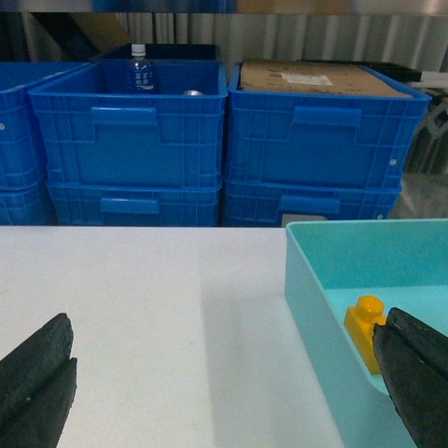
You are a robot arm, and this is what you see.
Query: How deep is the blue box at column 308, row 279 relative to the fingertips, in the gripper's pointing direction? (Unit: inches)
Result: Close to 8.9 in.
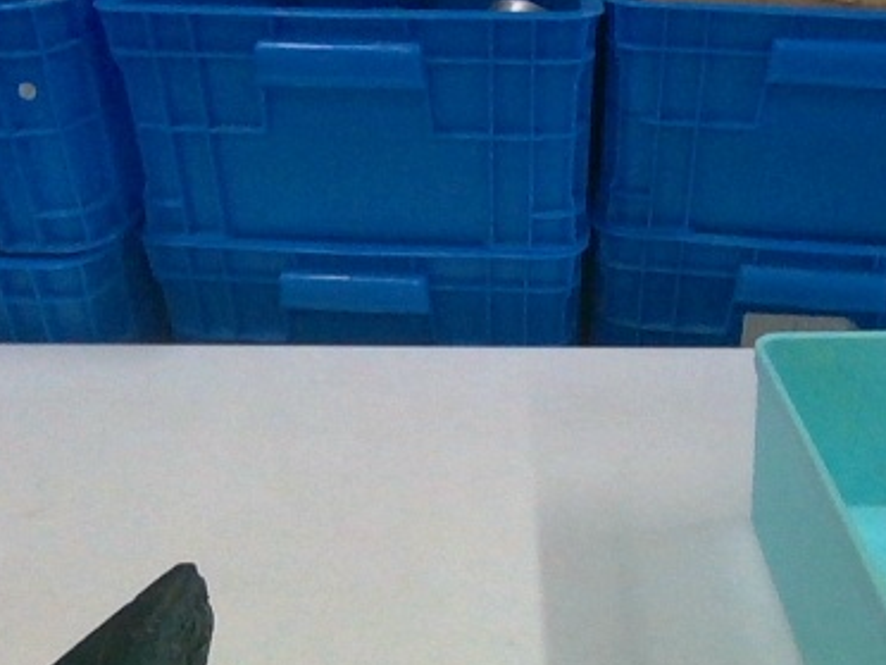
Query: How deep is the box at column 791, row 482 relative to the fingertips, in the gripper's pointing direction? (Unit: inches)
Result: Close to 9.7 in.
